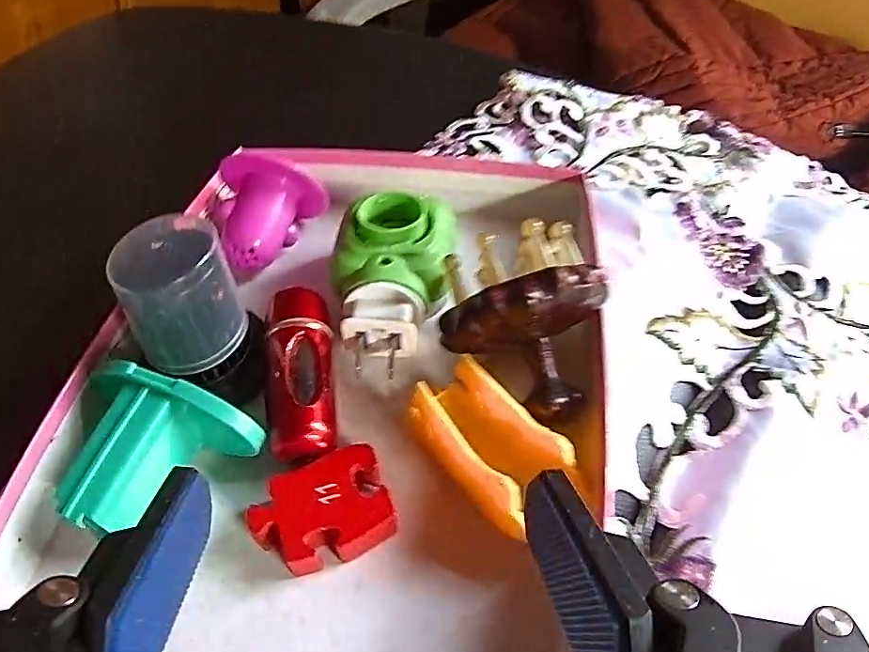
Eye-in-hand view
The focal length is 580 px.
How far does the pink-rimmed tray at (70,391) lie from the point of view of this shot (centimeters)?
approx. 19.8 centimeters
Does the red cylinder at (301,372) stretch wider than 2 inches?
no
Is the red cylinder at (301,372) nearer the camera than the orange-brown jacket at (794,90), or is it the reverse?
the red cylinder
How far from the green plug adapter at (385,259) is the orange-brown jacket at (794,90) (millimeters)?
approx. 571 millimeters
